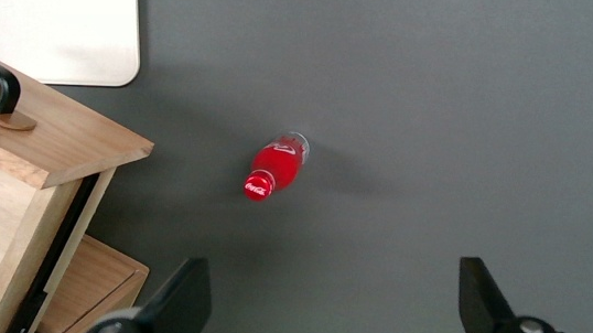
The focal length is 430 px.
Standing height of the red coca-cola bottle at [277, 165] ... 0.18 metres
